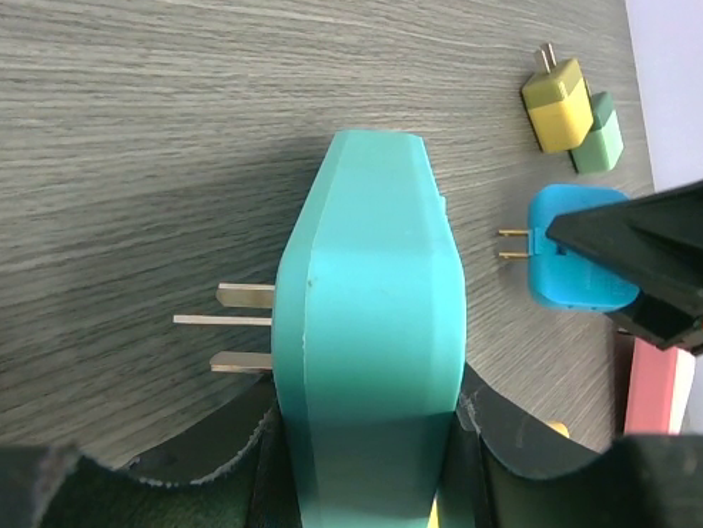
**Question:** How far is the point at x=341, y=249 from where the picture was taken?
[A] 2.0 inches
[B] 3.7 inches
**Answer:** B

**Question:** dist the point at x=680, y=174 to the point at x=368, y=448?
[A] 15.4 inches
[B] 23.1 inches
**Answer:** B

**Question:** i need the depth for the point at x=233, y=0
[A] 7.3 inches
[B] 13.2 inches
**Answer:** A

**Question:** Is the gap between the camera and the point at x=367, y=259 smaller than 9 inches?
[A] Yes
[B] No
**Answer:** A

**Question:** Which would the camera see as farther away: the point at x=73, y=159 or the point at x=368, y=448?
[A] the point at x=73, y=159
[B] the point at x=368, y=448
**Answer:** A

